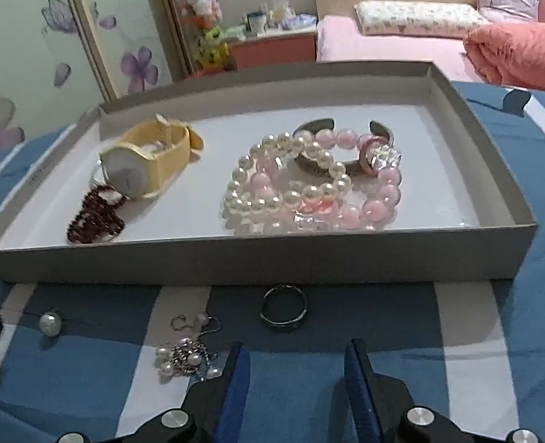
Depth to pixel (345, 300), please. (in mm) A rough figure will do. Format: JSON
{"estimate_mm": 142}
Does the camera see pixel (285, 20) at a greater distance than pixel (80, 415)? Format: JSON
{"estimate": true}
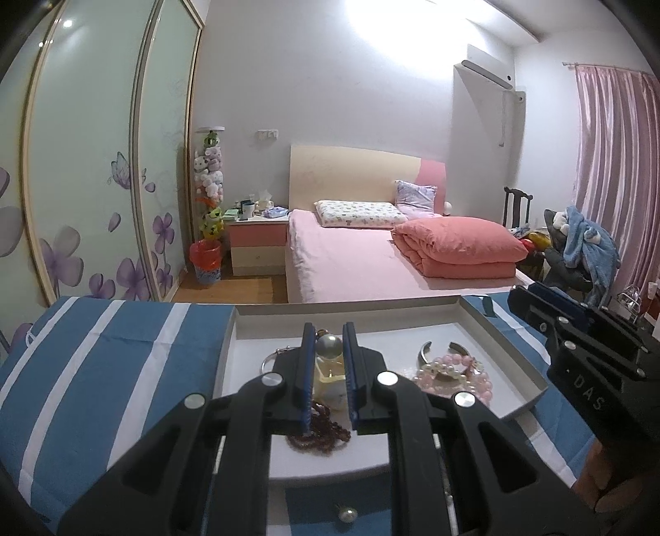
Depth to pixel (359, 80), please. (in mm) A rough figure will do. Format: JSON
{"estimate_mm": 1681}
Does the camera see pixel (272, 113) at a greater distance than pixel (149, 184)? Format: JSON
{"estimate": true}
